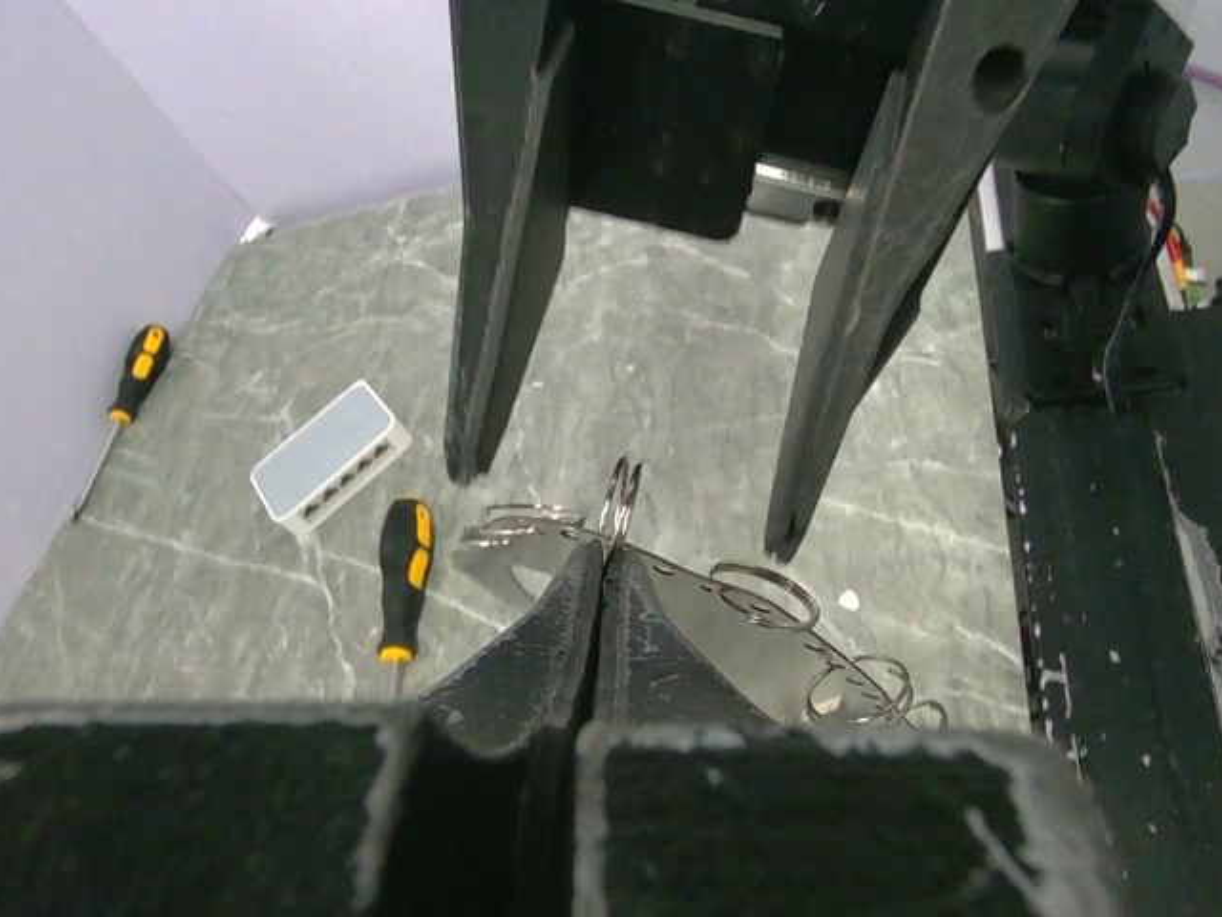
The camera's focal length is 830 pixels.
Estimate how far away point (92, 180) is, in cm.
71.8
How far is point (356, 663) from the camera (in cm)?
47.3
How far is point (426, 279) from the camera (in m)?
0.678
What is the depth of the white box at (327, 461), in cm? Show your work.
Actual size ≈ 10.3 cm
Edges: (268, 511), (388, 410)
Apparent size = √((388 - 268)² + (511 - 410)²) = 157 px
Depth = focal length × actual size / apparent size = 830 × 10.3 / 157 = 54.5 cm
